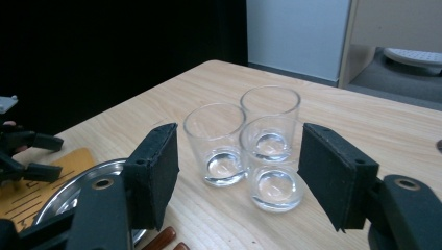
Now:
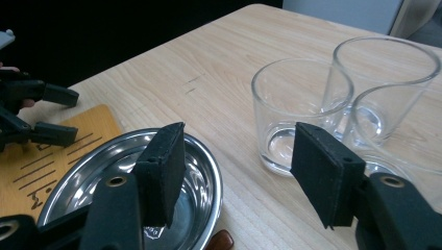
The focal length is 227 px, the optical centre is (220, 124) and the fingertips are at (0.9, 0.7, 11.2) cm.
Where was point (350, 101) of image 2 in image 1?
[242, 128]
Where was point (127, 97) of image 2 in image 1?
[104, 140]
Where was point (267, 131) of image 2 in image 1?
[205, 156]
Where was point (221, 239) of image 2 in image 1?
[166, 232]
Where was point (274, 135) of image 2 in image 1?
[211, 159]
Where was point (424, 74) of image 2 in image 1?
[287, 108]
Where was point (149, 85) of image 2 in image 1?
[122, 130]
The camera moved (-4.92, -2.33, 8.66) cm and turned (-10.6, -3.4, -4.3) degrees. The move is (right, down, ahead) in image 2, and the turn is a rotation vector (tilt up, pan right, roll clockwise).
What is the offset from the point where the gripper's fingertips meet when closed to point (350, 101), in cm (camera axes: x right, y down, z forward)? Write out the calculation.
Same point in image 1: (242, 128)
Lens distortion: small
With the camera's turn undone = (242, 128) rotated by (10.6, 3.4, 4.3) degrees = (257, 88)
Parallax in x = 257 - 350 = -93 px
Pixels from centre = 257 - 220 = 37 px
Depth = (focal length × move right - pixels from centre × move ahead) / parallax = (227 × (-4.92) - 37 × 8.66) / (-93) = (-1116.84 - 320.42) / (-93) = -1437.26 / (-93) = 15.5 cm
Right of the camera = (x - centre x) × depth / focal length = (350 - 220) × 15.5 / 227 = 8.9 cm
Down from the camera = (y - centre y) × depth / focal length = (101 - 124) × 15.5 / 227 = -1.6 cm
Offset = (right, down, depth) - fingertips = (8.9, -1.6, 15.5) - (0.9, 0.7, 11.2) = (8.0, -2.3, 4.3) cm
Is that point where the fingertips would close? no
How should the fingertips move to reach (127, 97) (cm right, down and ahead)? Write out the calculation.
Same point in image 1: (104, 140)
Lens distortion: small
With the camera's turn undone = (104, 140) rotated by (10.6, 3.4, 4.3) degrees = (120, 90)
Parallax in x = 120 - 127 = -7 px, too small to triangulate
Depth ≈ 33.2 cm
Right of the camera ≈ -13.6 cm
Down from the camera ≈ -4.1 cm
Offset = (right, down, depth) - fingertips = (-13.6, -4.1, 33.2) - (0.9, 0.7, 11.2) = (-14.5, -4.8, 22.0) cm
Is that point where the fingertips would close? no
